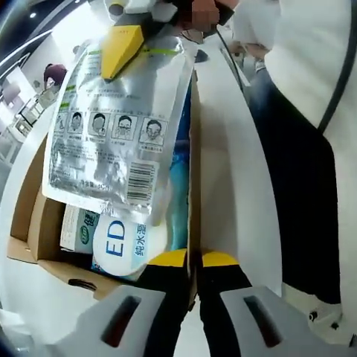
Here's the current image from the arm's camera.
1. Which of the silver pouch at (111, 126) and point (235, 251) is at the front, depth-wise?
silver pouch at (111, 126)
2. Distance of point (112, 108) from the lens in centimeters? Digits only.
9.5
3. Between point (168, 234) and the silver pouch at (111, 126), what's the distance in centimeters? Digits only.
8.9
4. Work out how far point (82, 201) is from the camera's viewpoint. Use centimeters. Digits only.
10.4
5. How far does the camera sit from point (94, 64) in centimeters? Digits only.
8.7
